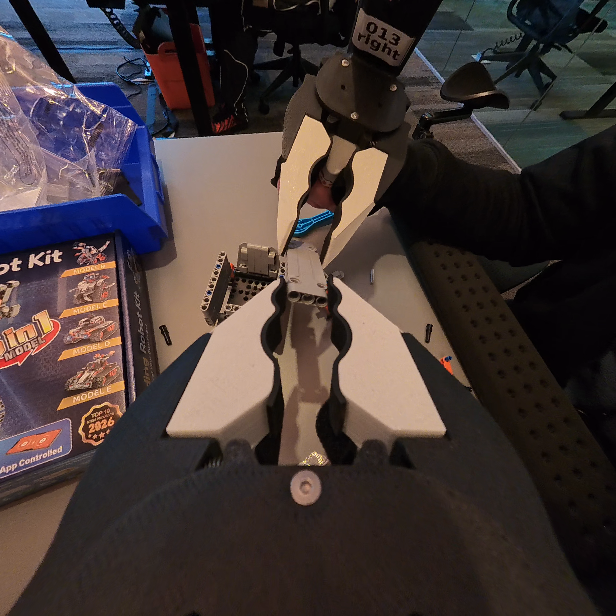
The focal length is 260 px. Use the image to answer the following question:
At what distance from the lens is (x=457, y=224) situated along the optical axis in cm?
34.2

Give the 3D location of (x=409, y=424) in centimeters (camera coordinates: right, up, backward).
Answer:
(2.5, -2.9, -6.4)

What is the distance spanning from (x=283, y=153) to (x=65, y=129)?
32.0 cm

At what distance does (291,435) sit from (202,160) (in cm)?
44.9

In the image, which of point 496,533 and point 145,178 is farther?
point 145,178

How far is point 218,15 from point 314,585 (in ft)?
6.434

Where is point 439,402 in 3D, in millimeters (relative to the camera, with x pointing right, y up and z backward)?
(35, -25, -69)

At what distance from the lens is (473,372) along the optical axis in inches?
12.10

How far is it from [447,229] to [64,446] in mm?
457

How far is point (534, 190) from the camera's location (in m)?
0.340

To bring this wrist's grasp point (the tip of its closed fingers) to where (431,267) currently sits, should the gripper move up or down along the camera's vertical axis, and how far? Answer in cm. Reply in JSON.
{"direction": "up", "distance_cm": 4.1}

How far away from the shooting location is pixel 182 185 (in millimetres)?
410

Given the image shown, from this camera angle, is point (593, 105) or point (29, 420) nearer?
point (29, 420)

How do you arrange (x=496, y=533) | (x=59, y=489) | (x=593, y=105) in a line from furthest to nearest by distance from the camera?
1. (x=593, y=105)
2. (x=59, y=489)
3. (x=496, y=533)

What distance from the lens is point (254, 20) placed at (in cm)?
124.0

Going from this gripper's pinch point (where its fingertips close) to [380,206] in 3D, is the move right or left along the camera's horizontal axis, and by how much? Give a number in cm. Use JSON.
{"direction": "right", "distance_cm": 9.6}

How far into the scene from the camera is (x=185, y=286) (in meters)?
0.334

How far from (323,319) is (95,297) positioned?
0.243 m

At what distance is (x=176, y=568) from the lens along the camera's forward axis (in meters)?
0.040

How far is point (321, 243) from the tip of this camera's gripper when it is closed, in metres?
0.248

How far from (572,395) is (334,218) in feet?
1.190

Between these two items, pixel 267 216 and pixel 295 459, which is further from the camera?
pixel 267 216

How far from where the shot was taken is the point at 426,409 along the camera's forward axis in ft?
0.221

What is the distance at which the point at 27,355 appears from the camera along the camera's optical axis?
0.733 ft

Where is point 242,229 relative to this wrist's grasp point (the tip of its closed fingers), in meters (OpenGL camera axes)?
(-0.097, 0.100, -0.231)

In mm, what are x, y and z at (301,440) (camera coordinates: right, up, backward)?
(-7, -138, -269)

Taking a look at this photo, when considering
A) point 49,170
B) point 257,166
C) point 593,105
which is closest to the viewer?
point 49,170
